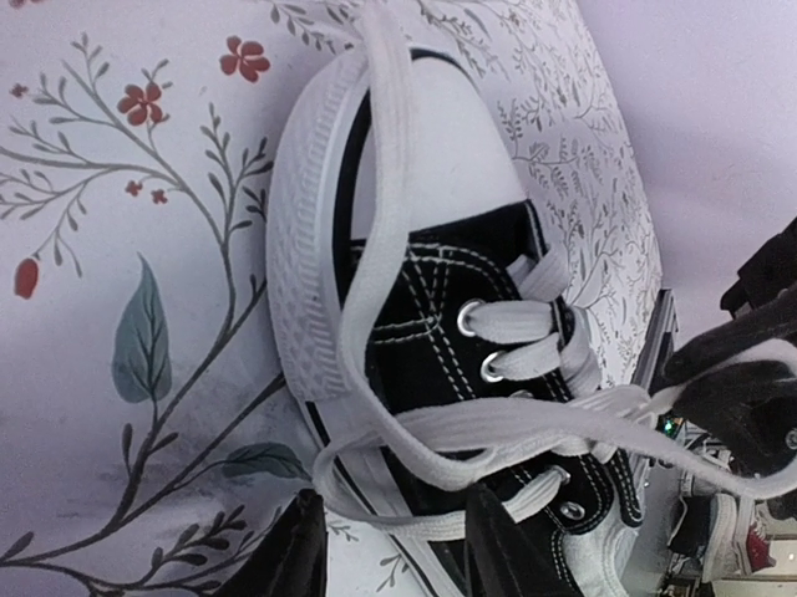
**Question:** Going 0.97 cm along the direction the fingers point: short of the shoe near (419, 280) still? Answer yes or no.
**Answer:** yes

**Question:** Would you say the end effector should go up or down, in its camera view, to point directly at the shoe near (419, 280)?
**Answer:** up

